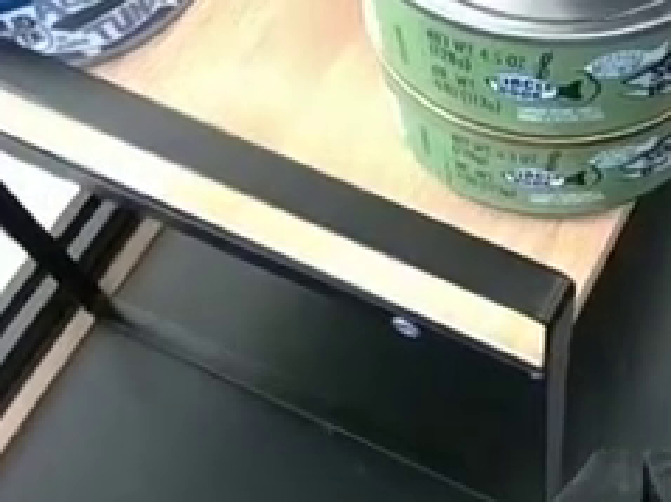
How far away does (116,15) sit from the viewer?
0.814ft

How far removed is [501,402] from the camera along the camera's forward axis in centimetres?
34.8

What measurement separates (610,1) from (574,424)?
0.215m

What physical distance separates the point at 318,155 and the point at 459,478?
0.520ft

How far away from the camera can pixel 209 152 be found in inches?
7.83

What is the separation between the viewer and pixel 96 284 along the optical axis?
0.400 metres

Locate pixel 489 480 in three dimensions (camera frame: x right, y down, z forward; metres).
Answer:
(0.058, 0.087, 0.334)

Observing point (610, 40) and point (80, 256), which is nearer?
point (610, 40)

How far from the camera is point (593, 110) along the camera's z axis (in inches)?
6.77

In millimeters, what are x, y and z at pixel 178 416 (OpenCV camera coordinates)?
(-59, 65, 373)

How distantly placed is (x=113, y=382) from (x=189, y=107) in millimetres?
172

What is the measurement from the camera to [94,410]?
38.2 centimetres

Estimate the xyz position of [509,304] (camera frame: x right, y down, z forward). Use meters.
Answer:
(0.033, 0.010, 0.171)

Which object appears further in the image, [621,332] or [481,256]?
[621,332]

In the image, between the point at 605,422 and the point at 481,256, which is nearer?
the point at 481,256

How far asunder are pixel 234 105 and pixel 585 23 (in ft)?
0.362

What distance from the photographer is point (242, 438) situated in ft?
1.193

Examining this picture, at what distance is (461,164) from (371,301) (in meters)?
0.037

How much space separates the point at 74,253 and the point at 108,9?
16.7 cm

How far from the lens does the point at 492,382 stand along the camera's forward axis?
1.157ft

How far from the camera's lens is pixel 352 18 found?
0.827 feet
